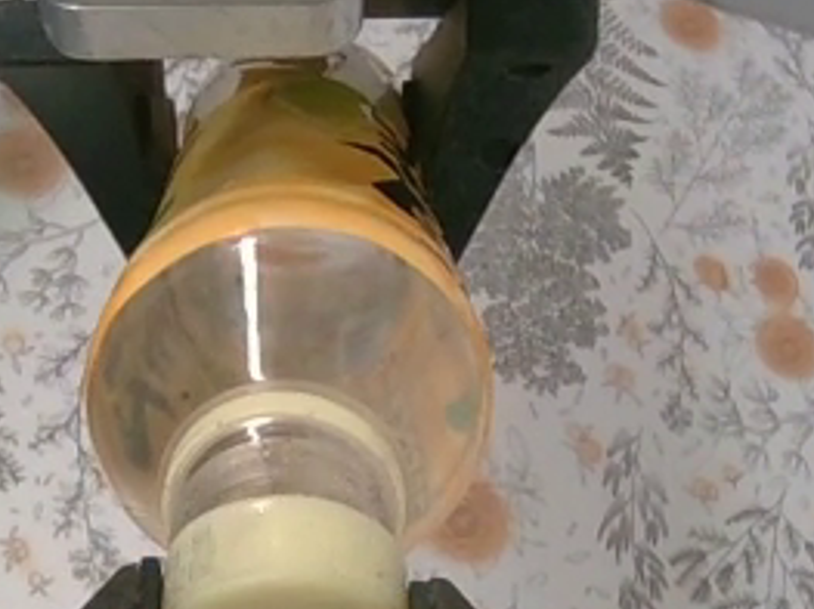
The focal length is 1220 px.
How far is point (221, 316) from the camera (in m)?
0.164
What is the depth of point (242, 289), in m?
0.164
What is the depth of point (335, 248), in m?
0.165
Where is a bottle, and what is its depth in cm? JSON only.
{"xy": [286, 375], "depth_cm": 16.1}
